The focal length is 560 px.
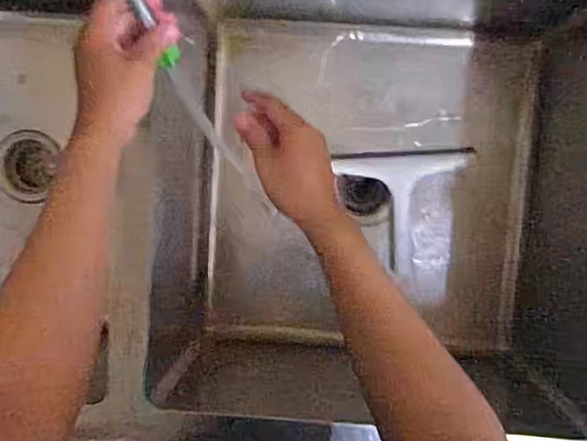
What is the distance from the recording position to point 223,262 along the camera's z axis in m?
0.905

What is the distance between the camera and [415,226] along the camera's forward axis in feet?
2.917

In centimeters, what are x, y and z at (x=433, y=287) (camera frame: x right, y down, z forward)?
(22.4, 10.7, 89.2)

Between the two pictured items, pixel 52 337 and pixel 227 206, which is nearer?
pixel 52 337

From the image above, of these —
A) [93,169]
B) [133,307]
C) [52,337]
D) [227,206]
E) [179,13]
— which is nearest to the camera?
[52,337]

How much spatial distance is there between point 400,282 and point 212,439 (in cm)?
38.2

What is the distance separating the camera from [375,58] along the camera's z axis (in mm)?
863

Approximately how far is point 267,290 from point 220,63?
36.5 centimetres

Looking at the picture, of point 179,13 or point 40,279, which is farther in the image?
point 179,13

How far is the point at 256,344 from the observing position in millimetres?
800

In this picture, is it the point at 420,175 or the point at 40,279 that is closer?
the point at 40,279

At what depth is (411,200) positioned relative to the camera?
2.893 feet

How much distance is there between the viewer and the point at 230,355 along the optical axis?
0.773m

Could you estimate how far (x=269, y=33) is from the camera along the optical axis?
0.868 m

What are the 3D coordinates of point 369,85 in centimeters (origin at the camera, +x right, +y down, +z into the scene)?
(12.0, -21.0, 87.8)

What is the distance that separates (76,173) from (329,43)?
1.722 feet

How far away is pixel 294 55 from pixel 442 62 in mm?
227

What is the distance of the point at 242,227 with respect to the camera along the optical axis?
0.908 meters

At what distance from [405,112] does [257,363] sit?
0.436 metres

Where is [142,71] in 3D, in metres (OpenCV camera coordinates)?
(-0.133, -0.132, 0.501)

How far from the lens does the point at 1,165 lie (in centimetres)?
90.2

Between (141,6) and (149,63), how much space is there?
55 mm

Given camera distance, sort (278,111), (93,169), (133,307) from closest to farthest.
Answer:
(93,169) → (278,111) → (133,307)
